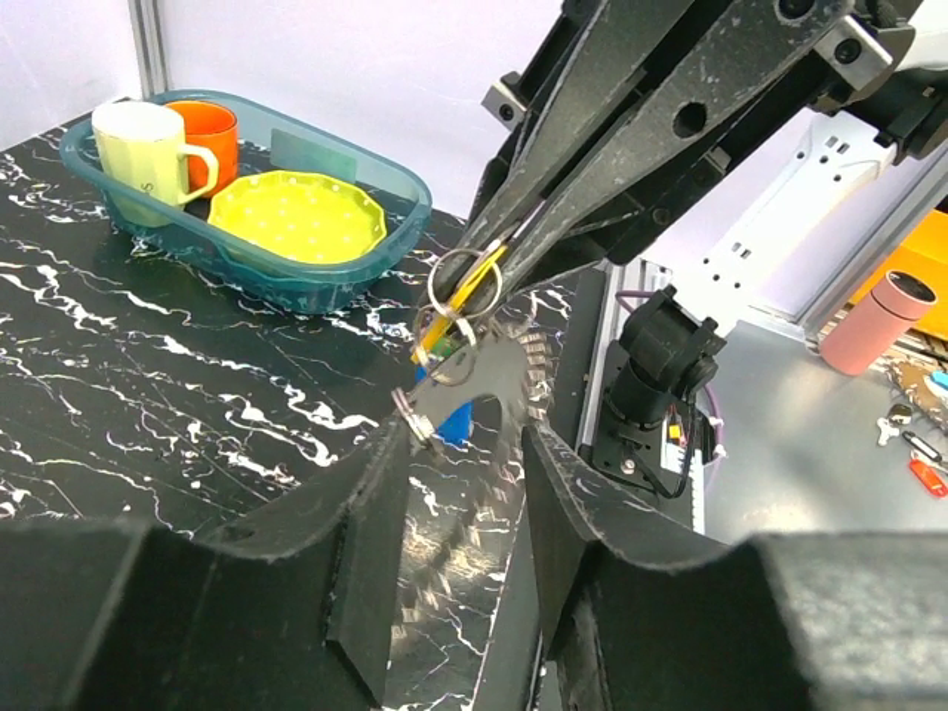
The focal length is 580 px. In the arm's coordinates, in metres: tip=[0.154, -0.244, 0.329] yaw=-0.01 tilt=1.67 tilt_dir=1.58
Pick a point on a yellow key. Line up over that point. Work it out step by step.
Yellow key: at (430, 339)
Going straight down, the gripper lands: below the picture
Error right in the picture ≈ -0.013 m
Error up in the picture ≈ 0.022 m
Picture right, in the arm's axes = (cos(yaw), sin(yaw)) = (cos(-0.01), sin(-0.01)) = (1.000, -0.010)
Picture up, in the arm's axes = (-sin(yaw), cos(yaw)) = (0.010, 1.000)
Move = error right · picture right + error up · picture up = -0.013 · (1.000, -0.010) + 0.022 · (0.010, 1.000) = (-0.013, 0.022) m
Goal = tip + move = (0.154, -0.244) + (-0.013, 0.022) = (0.141, -0.222) m
Distance to move = √((-0.013)² + 0.022²) = 0.026 m
Already lined up (within 0.02 m)? 0.026 ≥ 0.02, so no
